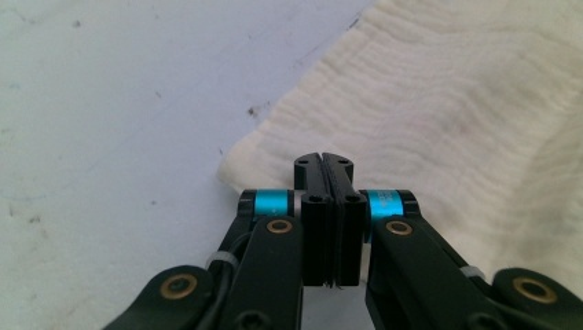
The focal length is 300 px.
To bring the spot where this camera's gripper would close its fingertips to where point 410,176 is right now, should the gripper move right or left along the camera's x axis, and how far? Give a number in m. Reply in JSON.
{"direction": "right", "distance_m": 0.043}

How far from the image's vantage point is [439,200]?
0.416 feet

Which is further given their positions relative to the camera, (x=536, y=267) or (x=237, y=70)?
(x=237, y=70)

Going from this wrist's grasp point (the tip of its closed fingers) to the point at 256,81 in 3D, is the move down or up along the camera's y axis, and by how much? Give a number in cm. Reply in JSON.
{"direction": "up", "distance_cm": 5.4}

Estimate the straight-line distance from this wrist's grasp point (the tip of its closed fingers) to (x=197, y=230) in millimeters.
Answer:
57

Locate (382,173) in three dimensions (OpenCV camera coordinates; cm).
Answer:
(4.1, 0.4, 13.4)

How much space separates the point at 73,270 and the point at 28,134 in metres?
0.09

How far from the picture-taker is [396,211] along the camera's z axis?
8.1 centimetres

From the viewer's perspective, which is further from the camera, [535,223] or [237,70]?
[237,70]

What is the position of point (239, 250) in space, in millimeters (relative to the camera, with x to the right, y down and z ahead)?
(-13, 21, 72)

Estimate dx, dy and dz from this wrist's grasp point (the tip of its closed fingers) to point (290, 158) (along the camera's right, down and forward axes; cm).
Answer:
(-1.0, -1.0, 1.8)

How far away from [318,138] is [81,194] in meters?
0.12

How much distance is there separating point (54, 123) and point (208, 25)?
0.11m

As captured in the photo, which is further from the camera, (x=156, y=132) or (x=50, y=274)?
(x=156, y=132)

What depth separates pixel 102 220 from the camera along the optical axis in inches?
5.35

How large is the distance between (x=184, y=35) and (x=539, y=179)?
0.21 m

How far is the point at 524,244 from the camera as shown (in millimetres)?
116

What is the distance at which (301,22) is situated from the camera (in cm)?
18.6

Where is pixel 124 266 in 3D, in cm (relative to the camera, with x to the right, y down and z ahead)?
(-7.1, 4.3, 12.5)

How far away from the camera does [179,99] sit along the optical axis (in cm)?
16.6

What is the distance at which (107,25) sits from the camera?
20.3cm

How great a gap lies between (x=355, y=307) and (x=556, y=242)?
3.25 inches

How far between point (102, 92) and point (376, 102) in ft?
0.51

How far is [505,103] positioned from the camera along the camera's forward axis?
0.479 feet

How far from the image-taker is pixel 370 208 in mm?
81
